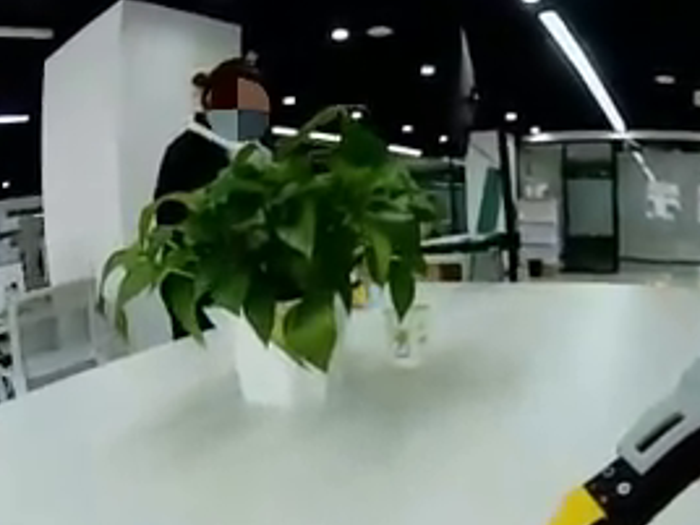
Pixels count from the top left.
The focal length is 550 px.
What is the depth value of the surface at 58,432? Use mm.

633

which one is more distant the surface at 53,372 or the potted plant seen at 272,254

surface at 53,372

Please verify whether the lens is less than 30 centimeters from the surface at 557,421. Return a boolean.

false

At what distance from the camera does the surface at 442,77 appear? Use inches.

199.6

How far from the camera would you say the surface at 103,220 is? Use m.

3.104

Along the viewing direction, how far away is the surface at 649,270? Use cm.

519.6

